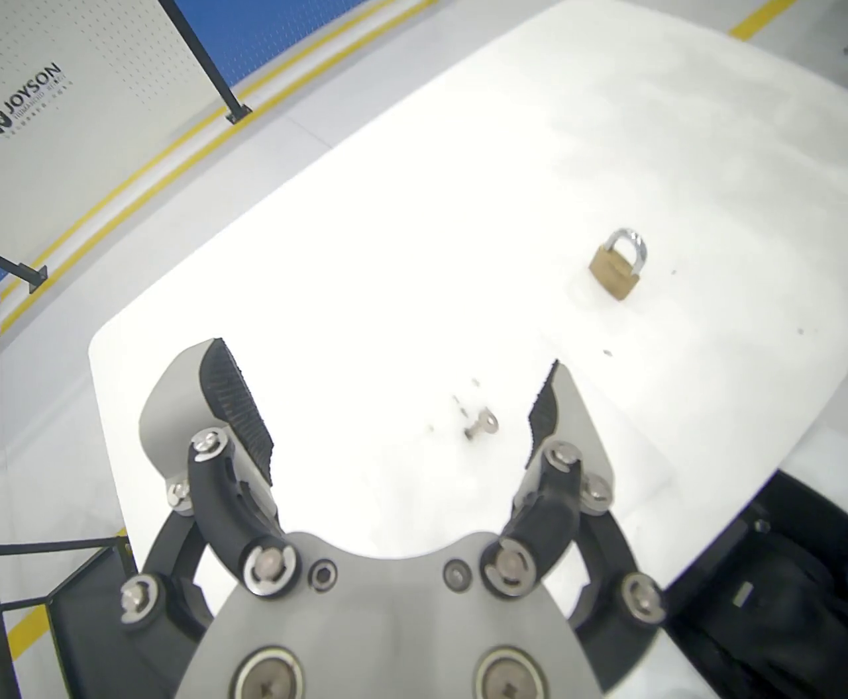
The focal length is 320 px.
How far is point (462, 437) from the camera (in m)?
0.274
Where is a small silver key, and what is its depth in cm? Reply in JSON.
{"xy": [487, 423], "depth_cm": 27.3}
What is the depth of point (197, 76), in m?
1.517
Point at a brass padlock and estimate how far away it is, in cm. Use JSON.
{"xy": [617, 275], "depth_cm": 26.7}
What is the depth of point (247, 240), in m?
0.420
